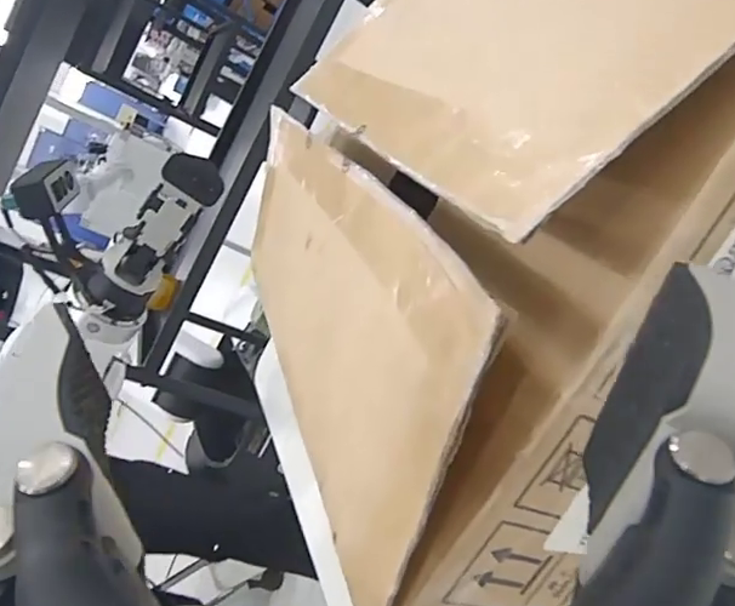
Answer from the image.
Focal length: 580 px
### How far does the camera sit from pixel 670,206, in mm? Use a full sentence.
Looking through the camera, pixel 670,206 is about 145 mm away.

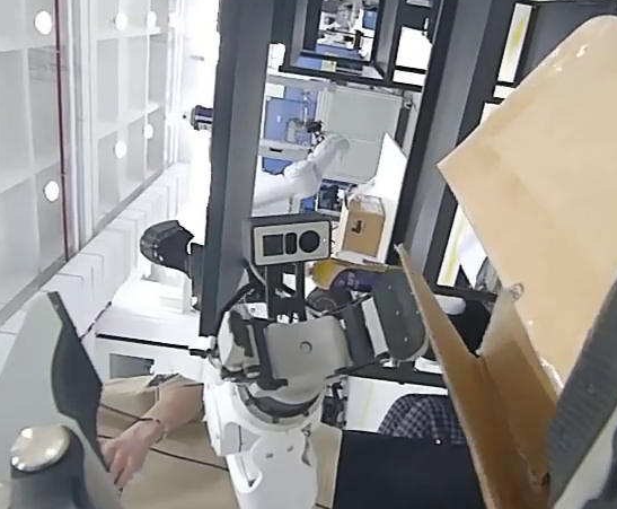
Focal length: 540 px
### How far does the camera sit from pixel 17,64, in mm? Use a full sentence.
Looking through the camera, pixel 17,64 is about 4755 mm away.

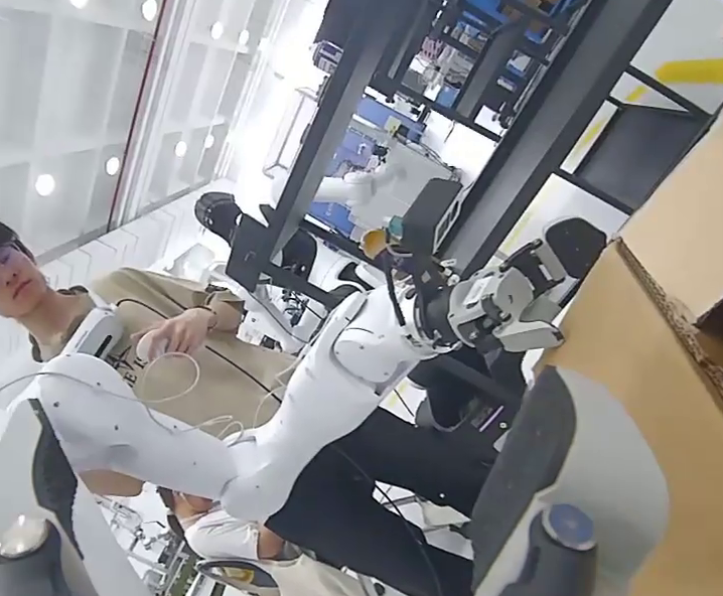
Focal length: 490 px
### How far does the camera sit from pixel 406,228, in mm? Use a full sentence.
Looking through the camera, pixel 406,228 is about 438 mm away.

